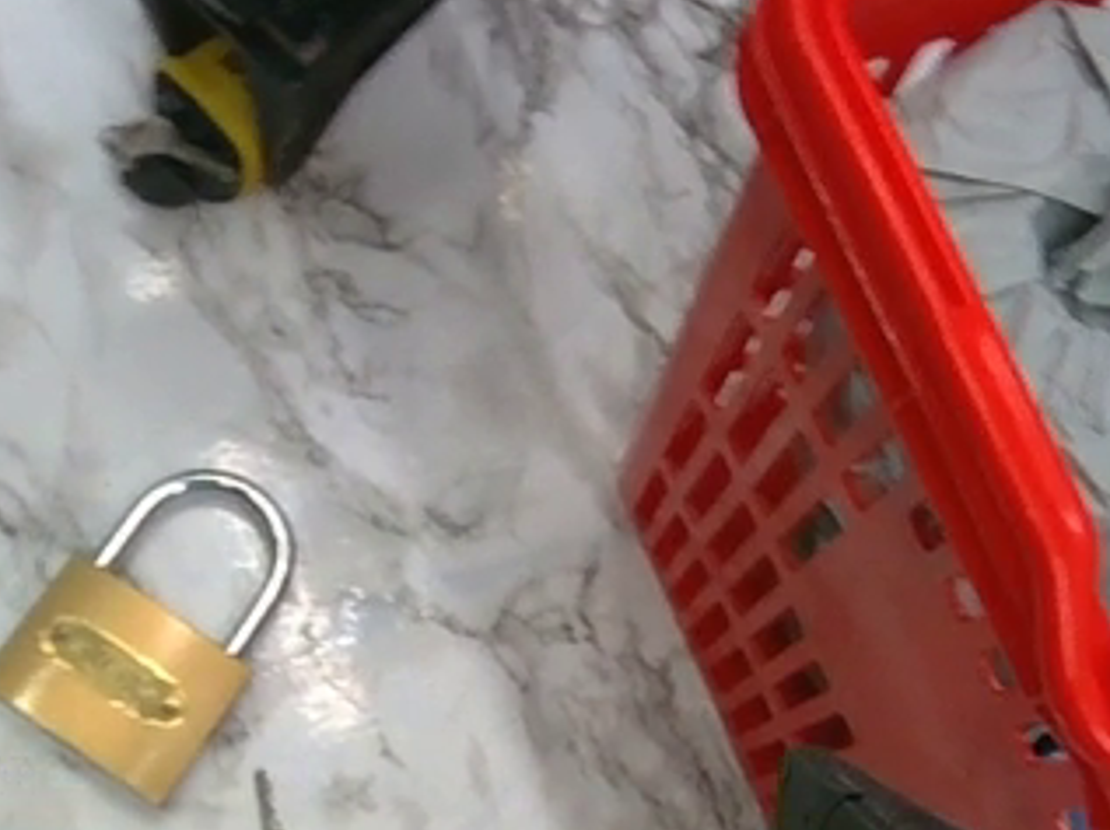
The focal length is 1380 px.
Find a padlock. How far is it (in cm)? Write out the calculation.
Position in the image: (106, 667)
Opposite edges: (69, 744), (251, 482)
Size in pixels = sqrt((251 - 69)^2 + (744 - 482)^2) = 319 px
Real size ≈ 10.2 cm
Distance from the camera = focal length * real size / size in pixels = 1380 * 10.2 / 319 = 44.1 cm
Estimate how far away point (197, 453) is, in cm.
44.9
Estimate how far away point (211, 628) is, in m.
0.44
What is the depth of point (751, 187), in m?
0.29
